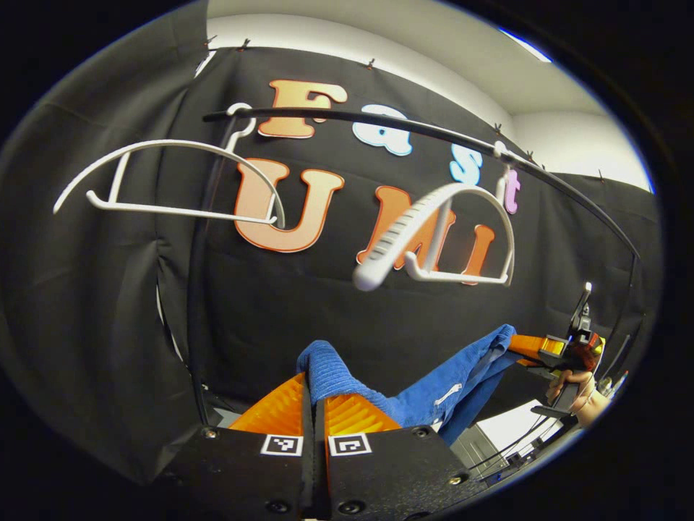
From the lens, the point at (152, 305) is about 20.4 inches away.
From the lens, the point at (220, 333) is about 29.0 inches away.
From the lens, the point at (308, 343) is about 31.1 inches away.
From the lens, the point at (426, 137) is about 27.8 inches away.
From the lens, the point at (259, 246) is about 25.7 inches away.
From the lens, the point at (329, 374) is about 4.5 inches away.
